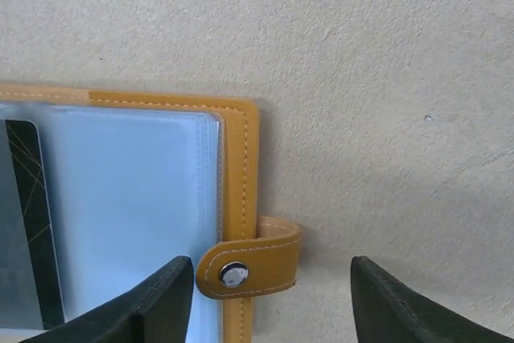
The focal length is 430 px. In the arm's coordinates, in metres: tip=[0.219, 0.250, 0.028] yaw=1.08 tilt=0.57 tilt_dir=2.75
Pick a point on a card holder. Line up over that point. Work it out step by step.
Card holder: pixel (245, 254)
Where the gripper would land: (271, 265)
Offset right in the picture ≈ -0.007 m
Offset up in the picture ≈ 0.007 m
Picture right, in the arm's axes = (cos(yaw), sin(yaw)) = (cos(1.08), sin(1.08)) = (0.471, 0.882)
Picture up, in the arm's axes = (-sin(yaw), cos(yaw)) = (-0.882, 0.471)
Move = offset right × picture right + offset up × picture up = -0.007 × (0.471, 0.882) + 0.007 × (-0.882, 0.471) = (-0.009, -0.003) m
Target = tip + move = (0.219, 0.250) + (-0.009, -0.003) = (0.210, 0.247) m
Length of the move = √((-0.009)² + (-0.003)²) = 0.009 m
Lined up before the move (within 0.02 m)? 0.009 < 0.02, so yes
